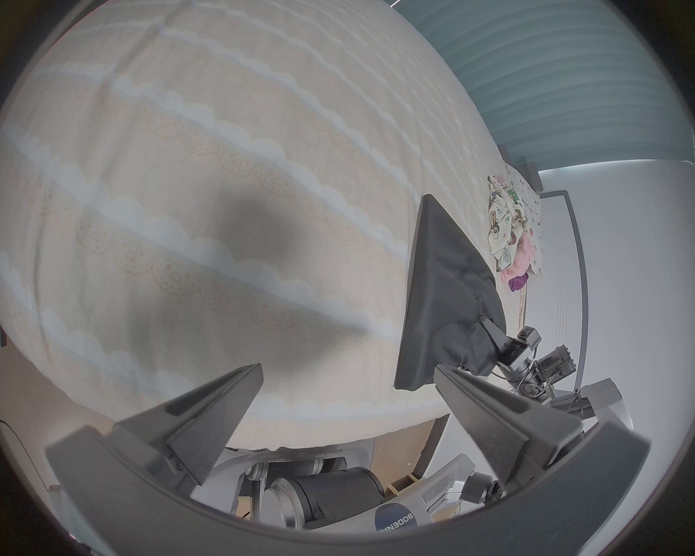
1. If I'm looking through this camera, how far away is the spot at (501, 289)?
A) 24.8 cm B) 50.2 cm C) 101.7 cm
B)
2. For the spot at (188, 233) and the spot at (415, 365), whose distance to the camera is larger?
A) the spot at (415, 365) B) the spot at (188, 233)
A)
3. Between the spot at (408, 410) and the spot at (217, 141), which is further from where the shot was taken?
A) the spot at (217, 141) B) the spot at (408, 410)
B)
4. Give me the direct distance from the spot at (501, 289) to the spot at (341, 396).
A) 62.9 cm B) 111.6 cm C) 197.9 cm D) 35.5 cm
A)
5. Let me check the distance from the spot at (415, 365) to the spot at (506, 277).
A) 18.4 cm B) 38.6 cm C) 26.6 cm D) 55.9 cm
D)
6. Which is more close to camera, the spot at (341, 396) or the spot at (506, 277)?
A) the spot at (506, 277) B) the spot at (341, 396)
B)
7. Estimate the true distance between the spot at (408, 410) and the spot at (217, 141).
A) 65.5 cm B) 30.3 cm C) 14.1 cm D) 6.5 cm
B)
